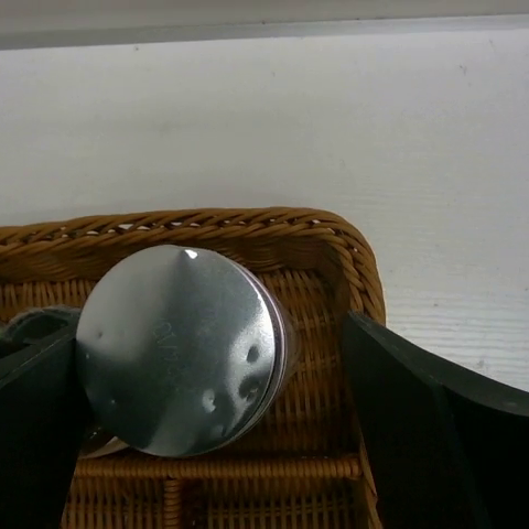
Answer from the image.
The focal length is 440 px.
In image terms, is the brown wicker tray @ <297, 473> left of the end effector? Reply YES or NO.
NO
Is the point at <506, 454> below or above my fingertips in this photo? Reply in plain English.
The point at <506, 454> appears below the fingertips in the photo.
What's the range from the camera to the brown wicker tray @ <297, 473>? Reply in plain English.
0.190 m, roughly.
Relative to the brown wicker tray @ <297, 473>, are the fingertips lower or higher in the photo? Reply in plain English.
In the photo, the fingertips appear higher than the brown wicker tray @ <297, 473>.
